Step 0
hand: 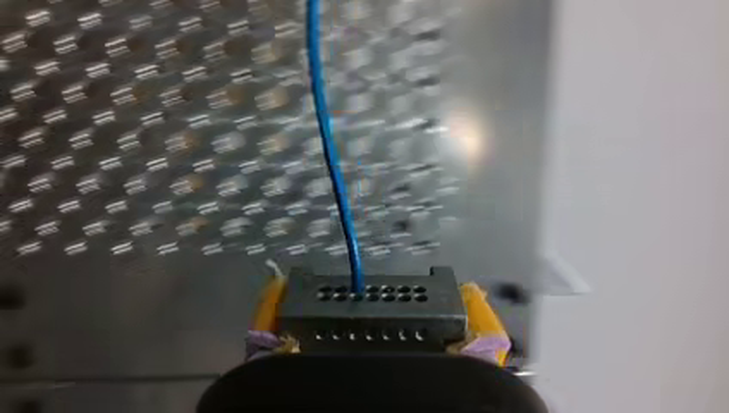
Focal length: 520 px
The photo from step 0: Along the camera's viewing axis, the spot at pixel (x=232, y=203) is 9.5 inches out.
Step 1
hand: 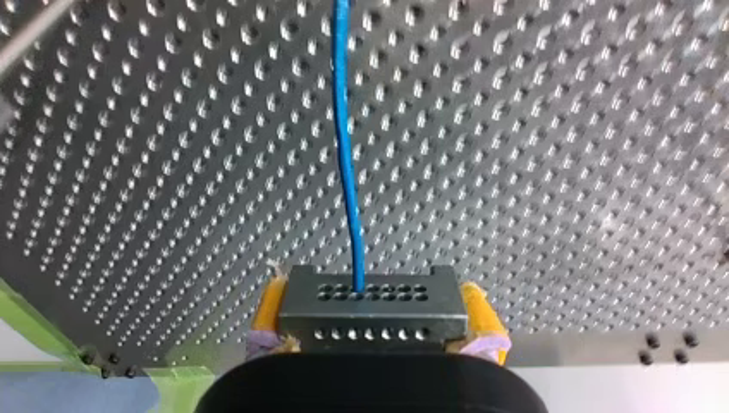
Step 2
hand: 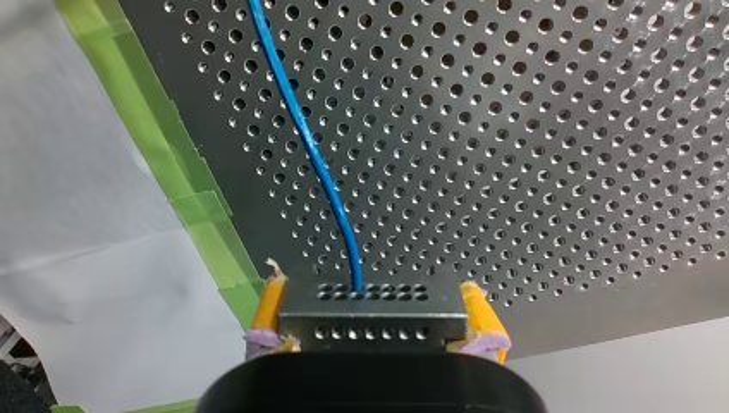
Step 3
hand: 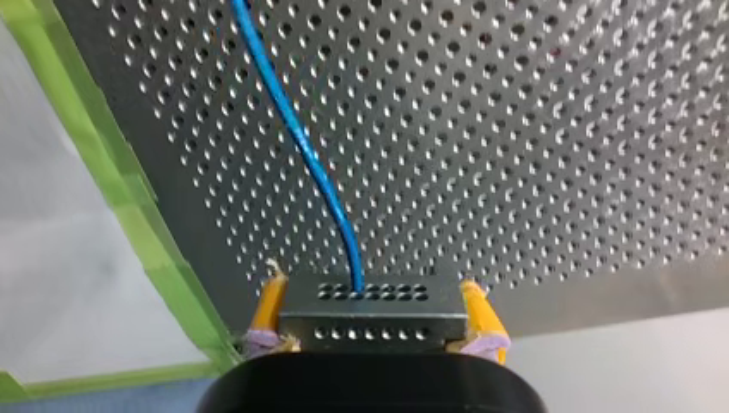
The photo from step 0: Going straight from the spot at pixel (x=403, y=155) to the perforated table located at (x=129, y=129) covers 4.8 inches.
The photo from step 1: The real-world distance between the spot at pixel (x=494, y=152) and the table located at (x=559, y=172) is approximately 1.7 inches.
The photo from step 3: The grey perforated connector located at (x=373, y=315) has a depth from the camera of 4.5 inches.
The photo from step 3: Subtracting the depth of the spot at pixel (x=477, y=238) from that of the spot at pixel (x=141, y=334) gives 4.0 inches.
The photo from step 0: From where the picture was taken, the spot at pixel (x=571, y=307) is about 10.9 inches away.
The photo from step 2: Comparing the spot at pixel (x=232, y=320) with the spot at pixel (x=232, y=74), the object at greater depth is the spot at pixel (x=232, y=320).
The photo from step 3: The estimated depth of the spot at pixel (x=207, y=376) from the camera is 21.8 inches.
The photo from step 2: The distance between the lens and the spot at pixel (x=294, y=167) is 14.8 inches.
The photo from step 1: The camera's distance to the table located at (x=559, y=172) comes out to 12.1 inches.
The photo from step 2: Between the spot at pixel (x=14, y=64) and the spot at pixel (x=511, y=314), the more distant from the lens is the spot at pixel (x=511, y=314).
